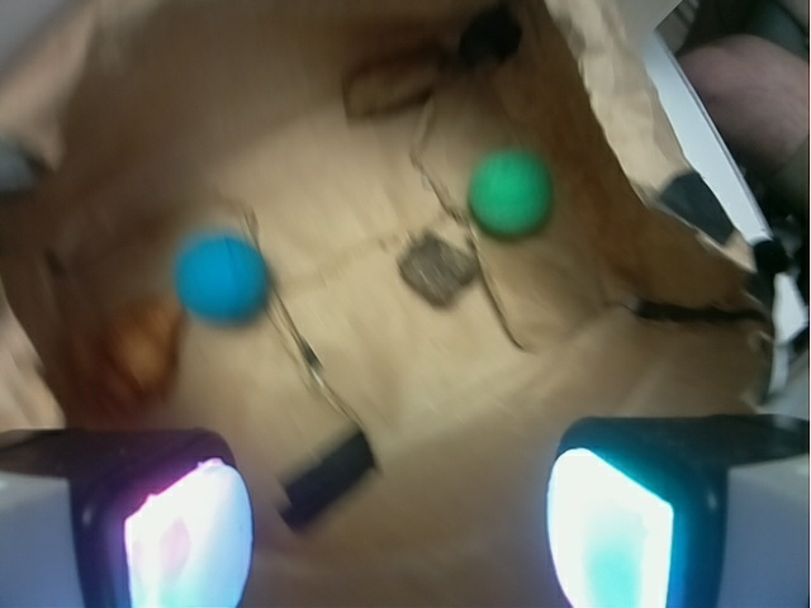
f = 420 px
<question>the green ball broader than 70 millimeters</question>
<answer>no</answer>
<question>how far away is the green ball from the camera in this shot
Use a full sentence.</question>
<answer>The green ball sits 208 millimeters from the camera.</answer>
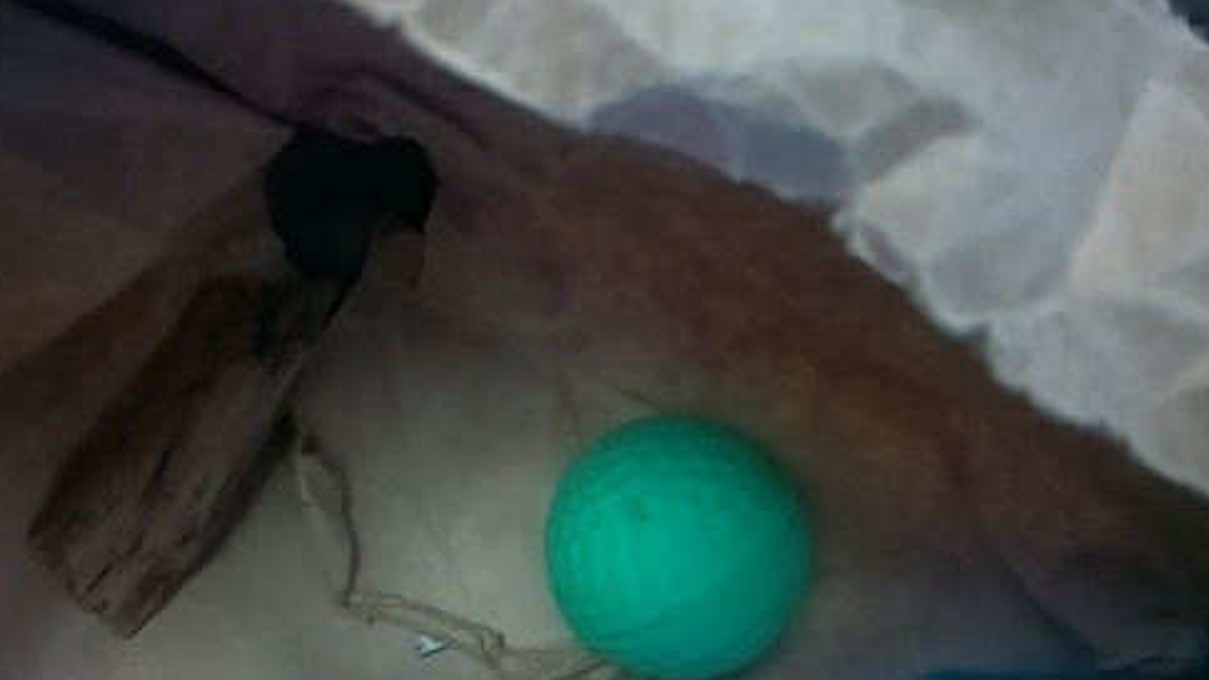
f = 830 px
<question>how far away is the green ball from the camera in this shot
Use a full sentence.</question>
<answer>The green ball sits 118 millimeters from the camera.</answer>
